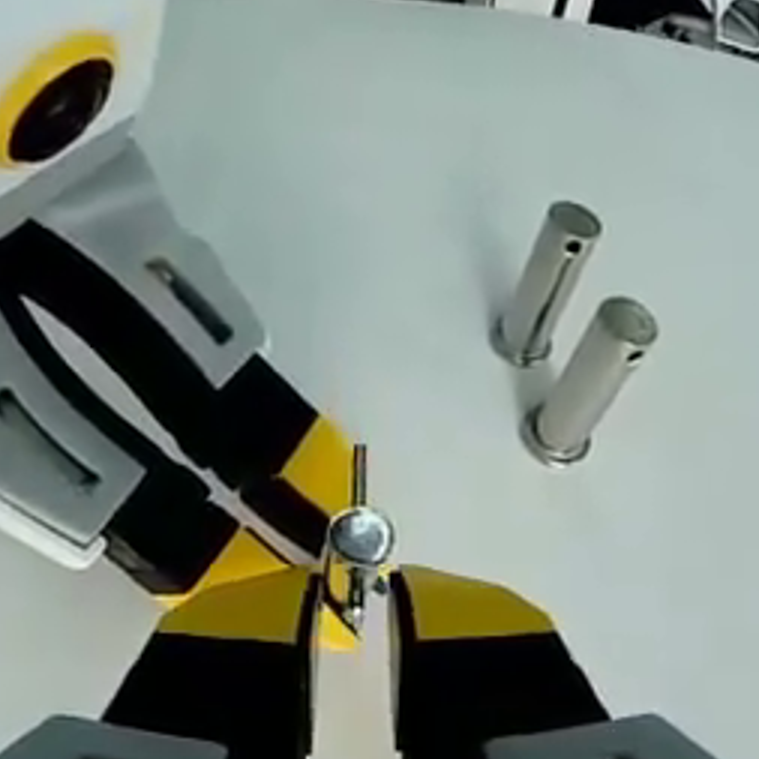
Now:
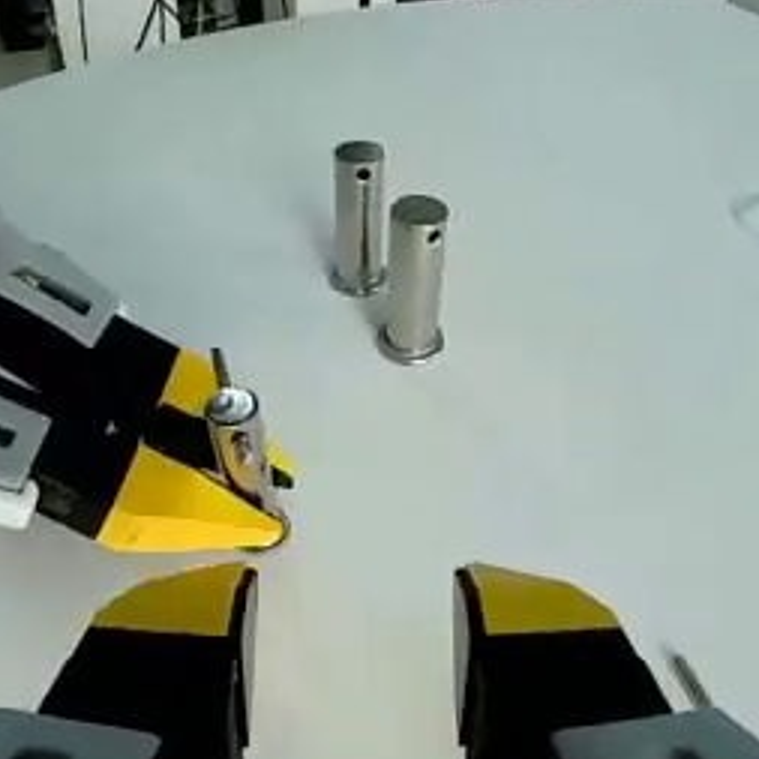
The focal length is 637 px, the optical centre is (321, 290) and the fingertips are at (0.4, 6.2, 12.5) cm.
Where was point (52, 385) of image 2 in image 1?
[159, 421]
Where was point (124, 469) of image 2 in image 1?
[213, 554]
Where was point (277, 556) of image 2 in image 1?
[349, 658]
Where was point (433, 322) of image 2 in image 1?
[588, 430]
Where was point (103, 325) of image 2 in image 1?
[239, 364]
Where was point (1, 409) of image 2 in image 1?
[88, 442]
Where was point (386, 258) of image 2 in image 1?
[568, 346]
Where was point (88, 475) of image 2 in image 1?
[169, 550]
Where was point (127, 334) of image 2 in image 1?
[263, 381]
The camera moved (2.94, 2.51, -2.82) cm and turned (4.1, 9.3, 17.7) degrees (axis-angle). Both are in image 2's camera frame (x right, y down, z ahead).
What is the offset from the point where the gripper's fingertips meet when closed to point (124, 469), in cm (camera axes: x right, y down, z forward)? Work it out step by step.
Same point in image 1: (213, 554)
Lens distortion: large, but it mostly cancels out here
Corrected for the turn = (213, 554) rotated by (-4.1, -9.3, -17.7) degrees = (199, 656)
Parallax in y = 656 − 469 = 187 px
Pixels from centre = 656 − 290 = 366 px
Depth = (focal length × move down − pixels from centre × move ahead) / parallax = (637 × 2.51 − 366 × (-2.82)) / 187 = (1598.87 − (-1032.12)) / 187 = 2630.99 / 187 = 14.1 cm
Right of the camera ≈ -4.7 cm
Down from the camera ≈ 4.2 cm
From the fingertips = (right, down, depth) − fingertips = (-4.7, 4.2, 14.1) − (0.4, 6.2, 12.5) = (-5.1, -2.0, 1.6) cm
Would the fingertips close on that exact spot? no
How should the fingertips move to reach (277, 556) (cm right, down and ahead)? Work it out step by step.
Same point in image 1: (349, 658)
Lens distortion: too large to triangulate
Estimated depth ≈ 18.3 cm
Right of the camera ≈ -1.4 cm
Down from the camera ≈ 8.2 cm
From the fingertips = (right, down, depth) − fingertips = (-1.4, 8.2, 18.3) − (0.4, 6.2, 12.5) = (-1.8, 2.0, 5.8) cm
Would the fingertips close on that exact spot? no
